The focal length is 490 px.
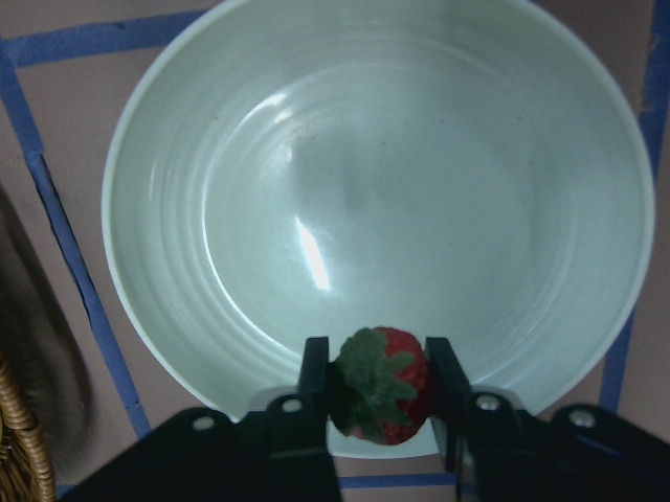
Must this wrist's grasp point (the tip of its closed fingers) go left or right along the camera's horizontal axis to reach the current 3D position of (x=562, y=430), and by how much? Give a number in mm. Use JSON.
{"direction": "right", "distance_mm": 34}

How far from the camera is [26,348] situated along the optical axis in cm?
23.8

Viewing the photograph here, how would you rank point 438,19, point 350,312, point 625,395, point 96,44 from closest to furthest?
point 438,19 → point 96,44 → point 350,312 → point 625,395

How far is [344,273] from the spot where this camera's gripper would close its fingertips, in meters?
0.054

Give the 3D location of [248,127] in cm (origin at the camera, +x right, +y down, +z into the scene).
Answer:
(-3.4, -4.4, 17.5)

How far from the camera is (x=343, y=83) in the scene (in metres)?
0.168

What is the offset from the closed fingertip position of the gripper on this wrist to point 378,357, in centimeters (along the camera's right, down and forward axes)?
(-0.2, -1.0, -3.1)

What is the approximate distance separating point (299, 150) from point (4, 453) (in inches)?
8.79

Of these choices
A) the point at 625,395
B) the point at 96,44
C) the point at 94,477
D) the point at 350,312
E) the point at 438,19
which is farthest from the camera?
the point at 625,395

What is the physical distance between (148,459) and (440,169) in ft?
0.443

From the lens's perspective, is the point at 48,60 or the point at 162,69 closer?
the point at 162,69

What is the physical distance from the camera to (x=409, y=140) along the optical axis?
0.178m

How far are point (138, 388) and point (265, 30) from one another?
18.5 centimetres

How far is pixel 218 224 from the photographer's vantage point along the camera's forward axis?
194 millimetres

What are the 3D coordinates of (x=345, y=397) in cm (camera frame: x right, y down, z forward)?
(0.1, 3.9, 12.9)

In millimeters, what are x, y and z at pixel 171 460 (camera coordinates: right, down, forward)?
(-32, 40, 92)

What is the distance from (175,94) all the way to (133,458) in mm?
116

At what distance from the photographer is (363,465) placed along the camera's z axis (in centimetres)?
26.7

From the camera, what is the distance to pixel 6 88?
182mm

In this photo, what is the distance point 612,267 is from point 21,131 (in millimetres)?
233

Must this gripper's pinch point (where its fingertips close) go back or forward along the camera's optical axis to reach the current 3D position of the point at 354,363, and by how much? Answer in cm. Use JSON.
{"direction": "back", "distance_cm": 2.9}

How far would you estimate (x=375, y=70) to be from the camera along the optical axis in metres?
0.165

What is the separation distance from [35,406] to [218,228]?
154 mm

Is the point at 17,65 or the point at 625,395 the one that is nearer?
the point at 17,65

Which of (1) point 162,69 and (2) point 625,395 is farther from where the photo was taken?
(2) point 625,395

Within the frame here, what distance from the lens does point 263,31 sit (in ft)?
0.507

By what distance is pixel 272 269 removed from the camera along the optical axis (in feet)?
0.668
